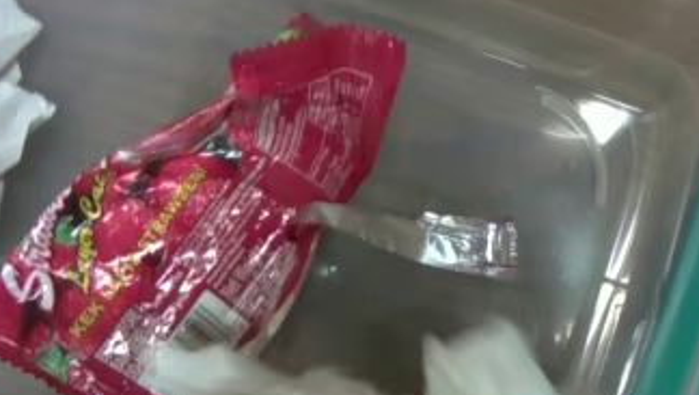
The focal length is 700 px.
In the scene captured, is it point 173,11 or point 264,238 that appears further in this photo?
point 173,11

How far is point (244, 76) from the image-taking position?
0.204 meters

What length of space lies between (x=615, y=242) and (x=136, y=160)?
0.142 metres

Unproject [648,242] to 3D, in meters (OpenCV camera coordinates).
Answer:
(0.091, 0.013, 0.203)

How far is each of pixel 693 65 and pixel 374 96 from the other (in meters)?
0.098

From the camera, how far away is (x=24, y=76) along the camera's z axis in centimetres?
25.4

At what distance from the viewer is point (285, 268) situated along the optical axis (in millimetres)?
209

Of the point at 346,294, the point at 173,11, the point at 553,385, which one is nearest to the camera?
the point at 553,385

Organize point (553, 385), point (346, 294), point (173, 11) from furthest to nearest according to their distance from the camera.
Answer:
point (173, 11), point (346, 294), point (553, 385)

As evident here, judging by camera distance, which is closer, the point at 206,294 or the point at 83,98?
the point at 206,294

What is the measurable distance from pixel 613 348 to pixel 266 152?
11.7cm

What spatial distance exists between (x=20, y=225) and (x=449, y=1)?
0.155 metres

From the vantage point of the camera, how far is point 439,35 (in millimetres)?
226

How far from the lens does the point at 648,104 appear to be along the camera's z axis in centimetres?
20.8

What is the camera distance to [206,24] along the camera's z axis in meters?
0.244

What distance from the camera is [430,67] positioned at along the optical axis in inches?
8.90

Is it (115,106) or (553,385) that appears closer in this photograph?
(553,385)

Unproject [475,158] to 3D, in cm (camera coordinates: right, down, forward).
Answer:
(4.0, -1.2, 22.0)

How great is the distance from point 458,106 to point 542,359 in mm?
84

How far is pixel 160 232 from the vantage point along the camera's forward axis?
20.7 centimetres

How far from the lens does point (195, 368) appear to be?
20.3 centimetres

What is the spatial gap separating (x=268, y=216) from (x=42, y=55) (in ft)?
0.337

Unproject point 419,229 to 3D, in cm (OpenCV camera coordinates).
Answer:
(2.1, 1.0, 20.8)
